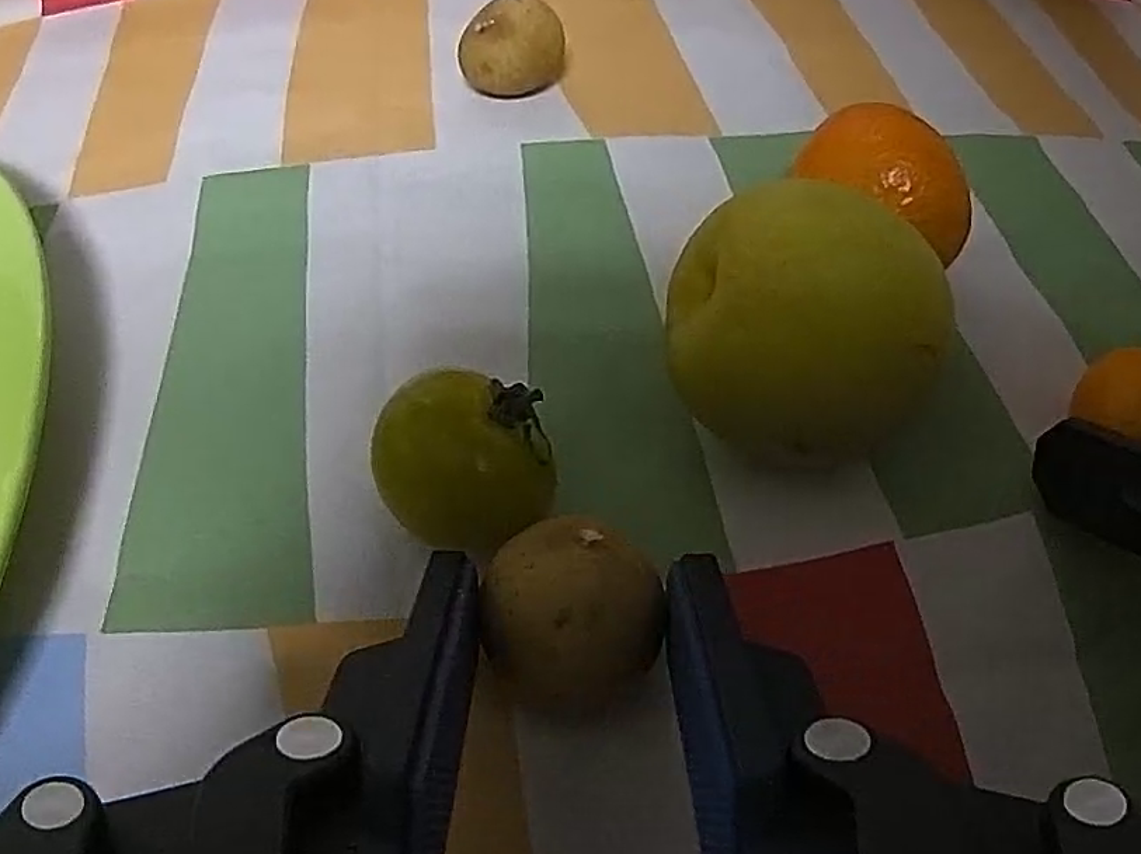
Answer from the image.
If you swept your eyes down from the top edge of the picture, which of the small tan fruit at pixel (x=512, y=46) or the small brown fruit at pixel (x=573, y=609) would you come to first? the small tan fruit
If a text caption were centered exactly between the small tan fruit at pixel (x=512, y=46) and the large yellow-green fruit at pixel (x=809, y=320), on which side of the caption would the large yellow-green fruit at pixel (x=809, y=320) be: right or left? right
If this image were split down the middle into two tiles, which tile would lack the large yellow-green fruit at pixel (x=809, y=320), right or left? left
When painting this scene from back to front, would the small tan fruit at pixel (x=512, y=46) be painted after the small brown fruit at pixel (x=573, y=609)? no
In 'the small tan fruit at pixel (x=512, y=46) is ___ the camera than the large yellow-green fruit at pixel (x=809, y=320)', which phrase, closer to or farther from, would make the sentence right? farther from
